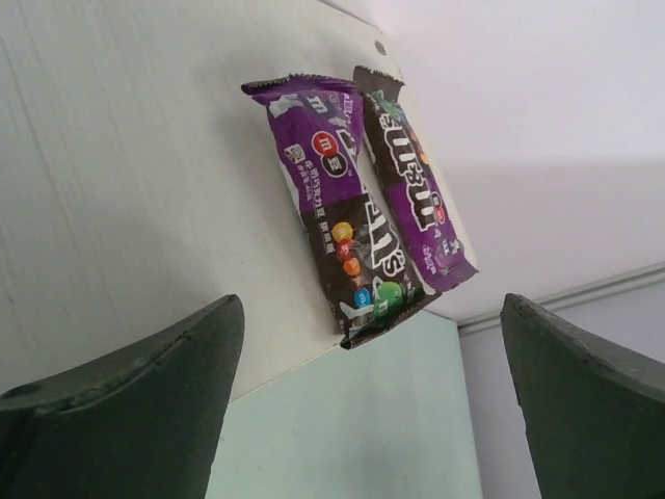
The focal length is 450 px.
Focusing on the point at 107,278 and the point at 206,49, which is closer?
the point at 107,278

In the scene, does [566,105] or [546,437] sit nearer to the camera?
[546,437]

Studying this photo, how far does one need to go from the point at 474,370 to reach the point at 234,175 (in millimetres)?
920

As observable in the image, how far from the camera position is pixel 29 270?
4.75 inches

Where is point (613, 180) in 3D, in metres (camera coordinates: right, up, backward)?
(0.352, 0.087, -0.525)

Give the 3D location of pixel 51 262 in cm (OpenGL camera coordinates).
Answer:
(-7.4, -0.3, -12.5)

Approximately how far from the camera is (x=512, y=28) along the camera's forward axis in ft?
1.118

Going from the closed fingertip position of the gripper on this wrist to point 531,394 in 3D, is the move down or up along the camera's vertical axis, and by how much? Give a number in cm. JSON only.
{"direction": "down", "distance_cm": 2.1}

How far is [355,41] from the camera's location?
1.001ft

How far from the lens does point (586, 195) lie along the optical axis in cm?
55.2

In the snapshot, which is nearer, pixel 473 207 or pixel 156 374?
pixel 156 374

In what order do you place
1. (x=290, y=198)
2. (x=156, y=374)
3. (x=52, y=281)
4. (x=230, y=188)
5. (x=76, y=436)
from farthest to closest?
(x=290, y=198) → (x=230, y=188) → (x=52, y=281) → (x=156, y=374) → (x=76, y=436)

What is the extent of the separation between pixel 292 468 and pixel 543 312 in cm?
52.7

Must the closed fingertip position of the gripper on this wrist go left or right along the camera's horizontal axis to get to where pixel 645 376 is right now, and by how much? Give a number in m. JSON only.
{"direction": "right", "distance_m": 0.042}

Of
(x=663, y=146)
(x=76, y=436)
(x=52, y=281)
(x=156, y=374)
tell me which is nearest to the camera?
(x=76, y=436)

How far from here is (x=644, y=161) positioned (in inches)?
19.36

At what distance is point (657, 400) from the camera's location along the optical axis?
0.062m

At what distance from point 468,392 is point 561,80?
0.756m

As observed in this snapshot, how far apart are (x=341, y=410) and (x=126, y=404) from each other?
1.993ft

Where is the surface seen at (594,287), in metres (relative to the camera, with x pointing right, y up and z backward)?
(0.512, -0.074, -0.821)

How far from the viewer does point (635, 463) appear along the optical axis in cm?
6.8

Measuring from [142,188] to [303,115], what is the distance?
7.0cm

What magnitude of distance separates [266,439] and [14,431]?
0.535 meters

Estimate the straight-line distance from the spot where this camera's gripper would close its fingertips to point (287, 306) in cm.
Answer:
4.3

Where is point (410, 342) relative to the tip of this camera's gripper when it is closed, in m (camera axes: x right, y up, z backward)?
(0.137, -0.157, -0.685)

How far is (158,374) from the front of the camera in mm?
95

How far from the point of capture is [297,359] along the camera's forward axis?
0.568 feet
